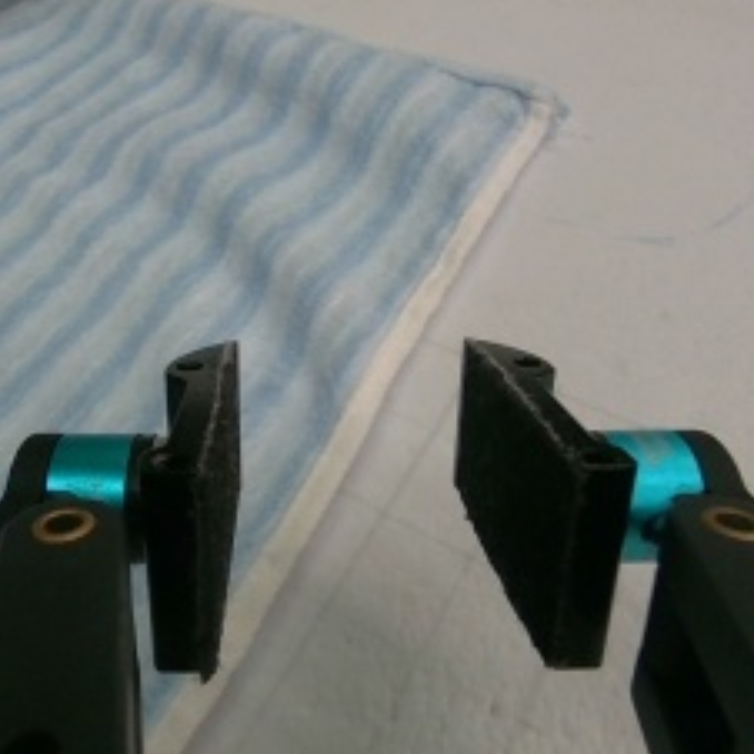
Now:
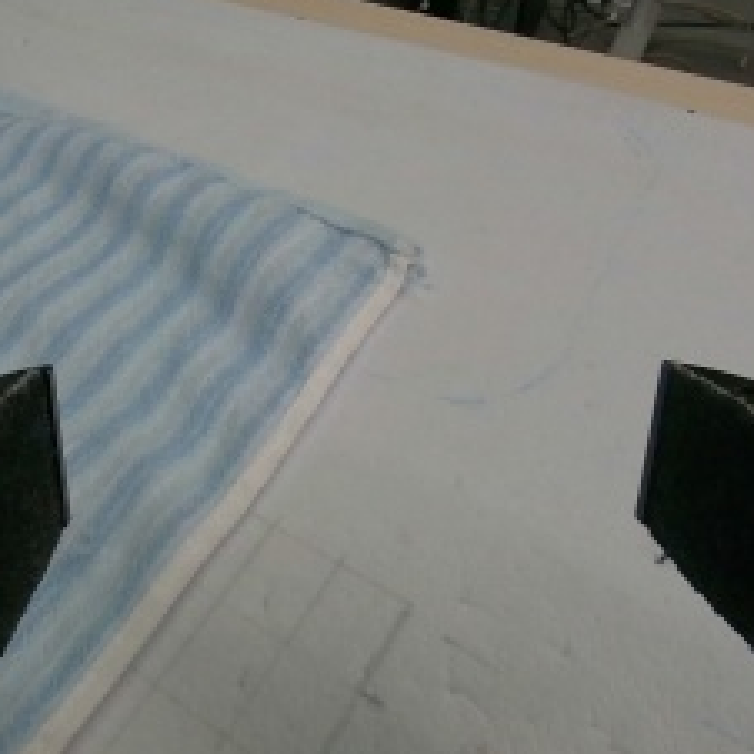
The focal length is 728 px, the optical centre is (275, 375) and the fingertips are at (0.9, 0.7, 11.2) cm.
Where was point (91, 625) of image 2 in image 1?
[294, 451]
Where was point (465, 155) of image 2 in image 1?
[589, 10]
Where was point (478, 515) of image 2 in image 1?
[692, 341]
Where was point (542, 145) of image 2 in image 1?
[672, 0]
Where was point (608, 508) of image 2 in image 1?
out of view
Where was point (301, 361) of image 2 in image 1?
[454, 200]
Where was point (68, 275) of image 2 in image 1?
[187, 128]
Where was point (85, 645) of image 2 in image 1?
[291, 470]
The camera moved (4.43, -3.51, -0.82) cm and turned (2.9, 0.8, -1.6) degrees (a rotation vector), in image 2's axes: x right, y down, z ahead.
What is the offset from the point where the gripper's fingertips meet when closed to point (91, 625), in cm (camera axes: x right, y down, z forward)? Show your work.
In image 1: (294, 451)
Lens distortion: small
Corrected for the turn = (294, 451) rotated by (-2.9, -0.8, 1.6) degrees = (281, 489)
Parallax in x = 281 − 91 = 190 px
Pixels from centre = 281 − 275 = 6 px
Depth = (focal length × move right − pixels from centre × move ahead) ÷ parallax = (728 × 4.43 − 6 × (-0.82)) ÷ 190 = (3225.04 − (-4.92)) ÷ 190 = 3229.96 ÷ 190 = 17.0 cm
Right of the camera = (x − centre x) × depth ÷ focal length = (91 − 275) × 17.0 ÷ 728 = -4.3 cm
Down from the camera = (y − centre y) × depth ÷ focal length = (625 − 375) × 17.0 ÷ 728 = 5.8 cm
From the fingertips = (right, down, depth) − fingertips = (-4.3, 5.8, 17.0) − (0.9, 0.7, 11.2) = (-5.2, 5.1, 5.8) cm
Would the fingertips close on that exact spot? no
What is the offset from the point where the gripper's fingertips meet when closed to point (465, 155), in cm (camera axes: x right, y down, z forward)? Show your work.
In image 1: (589, 10)
Lens distortion: small
Corrected for the turn = (589, 10) rotated by (-2.9, -0.8, 1.6) degrees = (579, 65)
Parallax in x = 579 − 465 = 114 px
Pixels from centre = 579 − 275 = 304 px
Depth = (focal length × move right − pixels from centre × move ahead) ÷ parallax = (728 × 4.43 − 304 × (-0.82)) ÷ 114 = (3225.04 − (-249.28)) ÷ 114 = 3474.32 ÷ 114 = 30.5 cm
Right of the camera = (x − centre x) × depth ÷ focal length = (465 − 275) × 30.5 ÷ 728 = 8.0 cm
Down from the camera = (y − centre y) × depth ÷ focal length = (155 − 375) × 30.5 ÷ 728 = -9.2 cm
From the fingertips = (right, down, depth) − fingertips = (8.0, -9.2, 30.5) − (0.9, 0.7, 11.2) = (7.1, -9.9, 19.3) cm
Would the fingertips close on that exact spot? no
